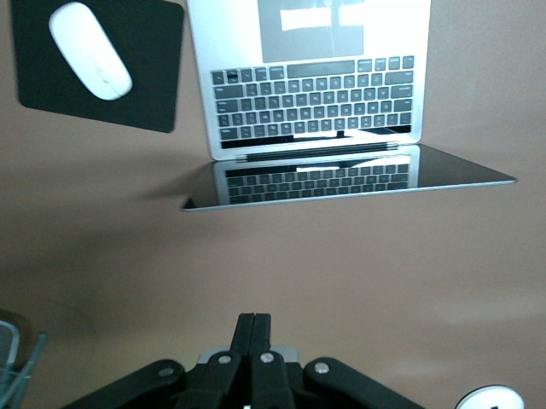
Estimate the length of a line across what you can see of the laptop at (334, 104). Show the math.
True size ≈ 30.4 cm
Edges: (203, 104), (423, 104)
Size in the image = 423 − 203 = 220 px
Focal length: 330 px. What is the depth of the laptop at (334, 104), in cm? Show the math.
Depth = focal length × true size / size in the image = 330 × 30.4 / 220 = 45.6 cm
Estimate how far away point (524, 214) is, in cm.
53.2
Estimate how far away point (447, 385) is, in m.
0.657
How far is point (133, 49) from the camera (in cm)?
42.2
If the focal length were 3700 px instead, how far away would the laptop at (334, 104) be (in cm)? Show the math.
Depth = focal length × true size / size in the image = 3700 × 30.4 / 220 = 511.3 cm
